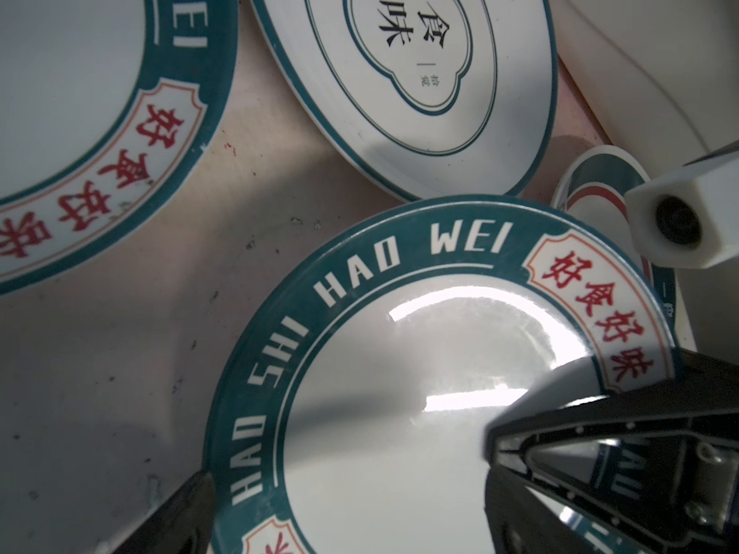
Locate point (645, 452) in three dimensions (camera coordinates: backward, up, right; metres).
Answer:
(-0.126, -0.065, 0.108)

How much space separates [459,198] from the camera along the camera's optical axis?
0.104m

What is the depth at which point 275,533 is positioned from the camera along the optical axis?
0.323 ft

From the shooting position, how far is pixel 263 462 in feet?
0.312

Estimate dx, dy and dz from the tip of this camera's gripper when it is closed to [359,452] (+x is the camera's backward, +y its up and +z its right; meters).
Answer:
(-0.025, -0.007, 0.002)

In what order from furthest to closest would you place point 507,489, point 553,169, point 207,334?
point 553,169, point 207,334, point 507,489

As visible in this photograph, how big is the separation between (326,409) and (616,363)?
0.119 meters

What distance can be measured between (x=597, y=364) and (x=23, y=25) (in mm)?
221

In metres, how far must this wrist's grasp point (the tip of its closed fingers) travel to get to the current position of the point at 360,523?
0.042

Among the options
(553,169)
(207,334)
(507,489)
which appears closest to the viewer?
(507,489)

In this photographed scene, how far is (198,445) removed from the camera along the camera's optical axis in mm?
101

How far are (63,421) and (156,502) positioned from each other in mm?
37

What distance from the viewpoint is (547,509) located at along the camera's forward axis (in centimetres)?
7.5

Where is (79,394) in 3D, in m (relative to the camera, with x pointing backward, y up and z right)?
(-0.085, -0.032, -0.087)

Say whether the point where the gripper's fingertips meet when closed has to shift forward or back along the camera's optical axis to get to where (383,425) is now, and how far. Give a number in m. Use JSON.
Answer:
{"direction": "forward", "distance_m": 0.029}

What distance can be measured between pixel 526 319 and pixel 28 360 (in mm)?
168

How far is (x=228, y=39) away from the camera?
10.1 cm

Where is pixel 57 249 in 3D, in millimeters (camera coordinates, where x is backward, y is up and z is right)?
(-78, 7, -83)

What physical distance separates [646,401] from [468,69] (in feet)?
0.539

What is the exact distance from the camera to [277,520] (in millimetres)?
98

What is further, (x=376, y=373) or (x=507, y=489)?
(x=376, y=373)

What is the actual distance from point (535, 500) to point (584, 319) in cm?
7.8

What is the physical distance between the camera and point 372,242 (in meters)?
0.096

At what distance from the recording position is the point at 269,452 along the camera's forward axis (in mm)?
97

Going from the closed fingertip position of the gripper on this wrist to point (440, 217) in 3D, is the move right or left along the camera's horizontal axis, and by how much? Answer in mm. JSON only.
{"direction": "right", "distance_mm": 29}

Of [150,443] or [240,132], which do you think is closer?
[150,443]

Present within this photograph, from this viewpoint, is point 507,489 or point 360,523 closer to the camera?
point 507,489
